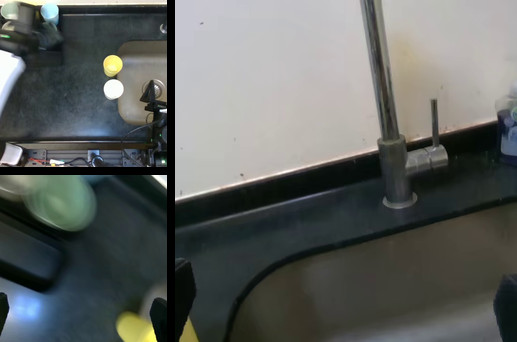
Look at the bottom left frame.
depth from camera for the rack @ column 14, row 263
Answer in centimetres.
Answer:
Depth: 25 centimetres.
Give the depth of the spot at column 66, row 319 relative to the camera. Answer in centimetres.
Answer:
30 centimetres, roughly.
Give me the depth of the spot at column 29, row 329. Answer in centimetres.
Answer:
Estimated at 27 centimetres.
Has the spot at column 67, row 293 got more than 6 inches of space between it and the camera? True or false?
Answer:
True
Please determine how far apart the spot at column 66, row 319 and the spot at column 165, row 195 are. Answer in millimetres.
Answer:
330 millimetres or so.
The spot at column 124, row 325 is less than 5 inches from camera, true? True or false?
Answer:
False
